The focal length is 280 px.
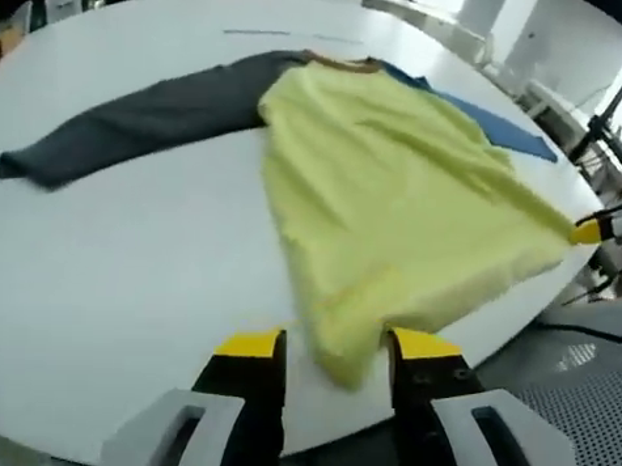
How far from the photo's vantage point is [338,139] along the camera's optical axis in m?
0.240

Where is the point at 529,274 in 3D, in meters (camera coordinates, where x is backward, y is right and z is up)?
(-0.198, 0.201, -0.043)

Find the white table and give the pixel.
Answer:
(75, 286)

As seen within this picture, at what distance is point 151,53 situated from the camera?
0.990ft

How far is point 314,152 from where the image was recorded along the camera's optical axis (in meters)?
0.224

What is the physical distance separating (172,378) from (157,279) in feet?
0.187

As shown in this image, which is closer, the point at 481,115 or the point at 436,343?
the point at 436,343

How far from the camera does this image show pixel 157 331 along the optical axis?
12.6cm

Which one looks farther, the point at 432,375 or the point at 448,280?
the point at 448,280

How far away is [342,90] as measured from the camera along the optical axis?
0.946ft

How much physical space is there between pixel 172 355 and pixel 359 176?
0.184 m

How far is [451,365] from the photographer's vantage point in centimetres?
7.7

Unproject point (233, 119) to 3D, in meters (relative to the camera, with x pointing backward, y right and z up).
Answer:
(-0.229, -0.071, 0.100)

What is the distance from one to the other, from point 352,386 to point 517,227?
0.232 meters

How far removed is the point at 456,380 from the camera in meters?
0.068

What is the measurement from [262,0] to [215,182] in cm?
78.9

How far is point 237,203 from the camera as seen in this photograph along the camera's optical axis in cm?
18.3

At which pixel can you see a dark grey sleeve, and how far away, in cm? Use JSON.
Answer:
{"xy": [134, 122], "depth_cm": 20.2}

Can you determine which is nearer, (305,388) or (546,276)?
(305,388)
